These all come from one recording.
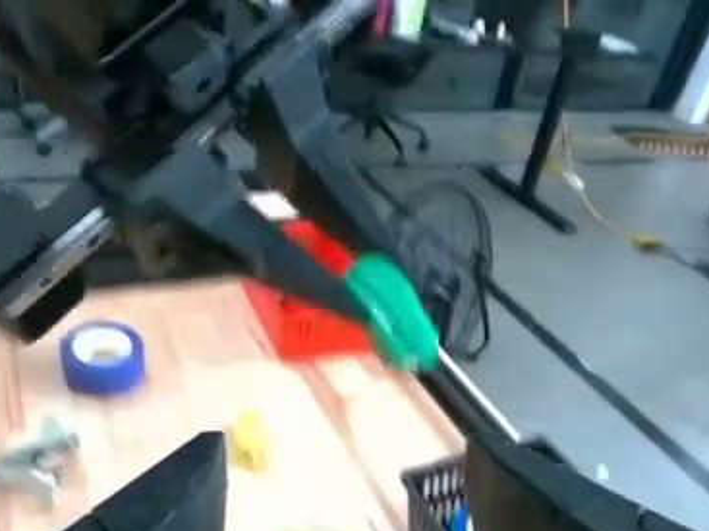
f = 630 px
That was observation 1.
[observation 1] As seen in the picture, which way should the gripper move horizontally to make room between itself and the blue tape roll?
right
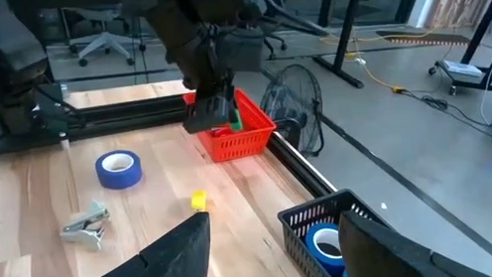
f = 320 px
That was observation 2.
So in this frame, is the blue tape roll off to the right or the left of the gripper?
left
